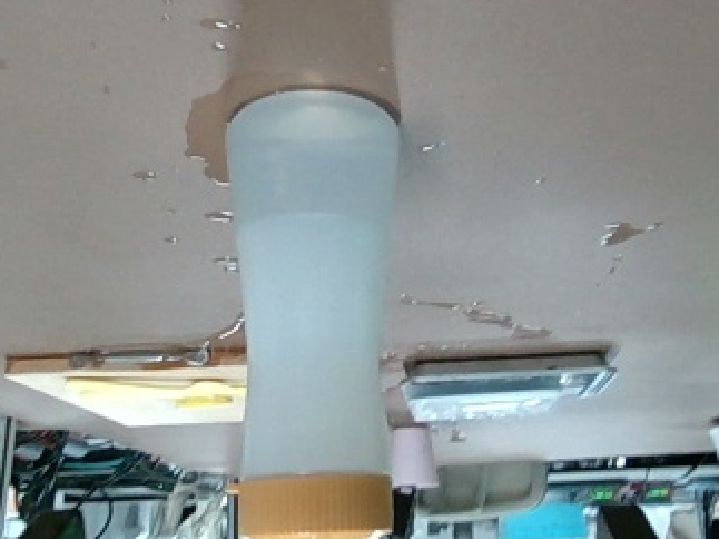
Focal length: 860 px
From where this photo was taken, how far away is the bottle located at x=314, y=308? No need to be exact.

Somewhere near 31 cm.

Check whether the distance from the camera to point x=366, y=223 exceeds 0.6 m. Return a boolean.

False

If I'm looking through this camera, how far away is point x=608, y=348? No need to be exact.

Estimated at 81 cm.

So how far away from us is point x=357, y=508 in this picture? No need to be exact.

The camera is 28 cm from point x=357, y=508.

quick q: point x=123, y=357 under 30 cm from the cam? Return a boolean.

False

